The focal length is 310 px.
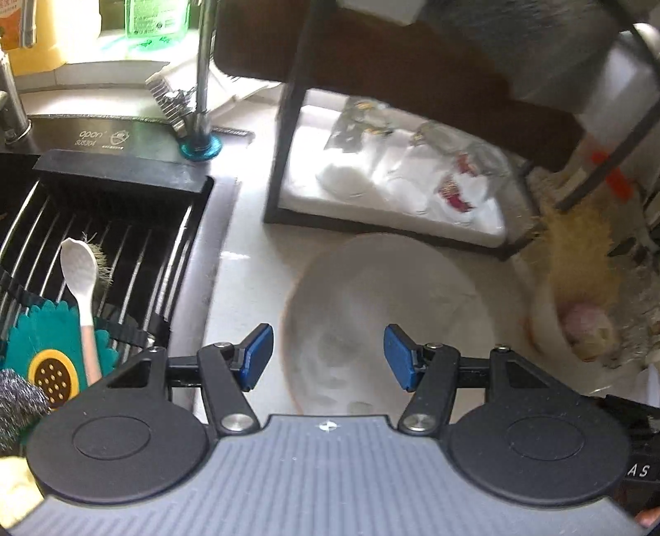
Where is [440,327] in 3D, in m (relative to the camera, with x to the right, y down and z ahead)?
(0.101, 0.061, 0.265)

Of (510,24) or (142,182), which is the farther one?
(142,182)

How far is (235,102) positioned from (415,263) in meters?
0.25

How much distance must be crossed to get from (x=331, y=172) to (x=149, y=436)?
0.28 metres

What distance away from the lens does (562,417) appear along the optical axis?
1.96 inches

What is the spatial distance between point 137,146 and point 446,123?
0.32 metres

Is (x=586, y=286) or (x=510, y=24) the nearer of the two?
(x=510, y=24)

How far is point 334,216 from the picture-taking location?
0.27 metres

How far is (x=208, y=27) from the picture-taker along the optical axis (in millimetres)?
175

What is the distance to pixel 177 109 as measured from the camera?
26.1cm

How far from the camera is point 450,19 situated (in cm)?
12.4

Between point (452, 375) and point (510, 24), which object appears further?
point (510, 24)

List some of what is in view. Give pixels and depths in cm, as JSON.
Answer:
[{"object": "tap", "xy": [202, 83], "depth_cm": 22.1}, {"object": "sink", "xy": [144, 189], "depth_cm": 25.3}]

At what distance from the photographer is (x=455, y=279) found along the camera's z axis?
256 mm

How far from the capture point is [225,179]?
27.8cm

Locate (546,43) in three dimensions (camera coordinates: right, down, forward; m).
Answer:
(0.136, -0.136, 0.121)

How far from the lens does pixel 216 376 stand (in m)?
0.08

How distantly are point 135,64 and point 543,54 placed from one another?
0.43 metres
